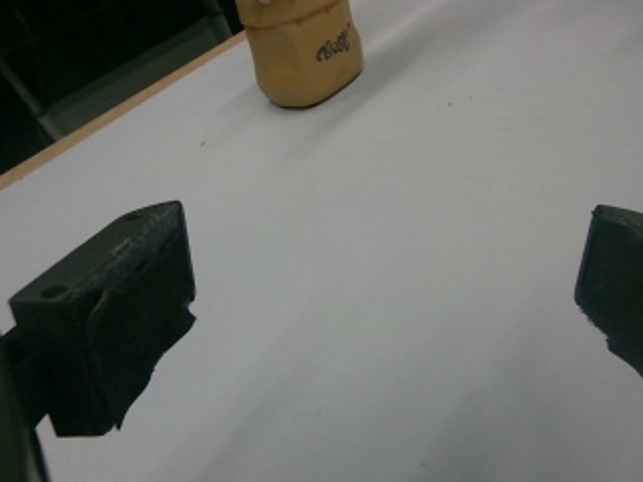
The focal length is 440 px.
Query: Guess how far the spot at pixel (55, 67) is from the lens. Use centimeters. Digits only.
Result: 149
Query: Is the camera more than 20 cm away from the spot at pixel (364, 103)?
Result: Yes
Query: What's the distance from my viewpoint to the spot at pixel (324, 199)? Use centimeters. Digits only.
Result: 24
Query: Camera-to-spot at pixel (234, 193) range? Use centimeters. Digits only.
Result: 27
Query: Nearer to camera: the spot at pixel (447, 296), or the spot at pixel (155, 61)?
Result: spot at pixel (447, 296)
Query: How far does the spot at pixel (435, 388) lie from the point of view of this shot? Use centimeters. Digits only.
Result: 14
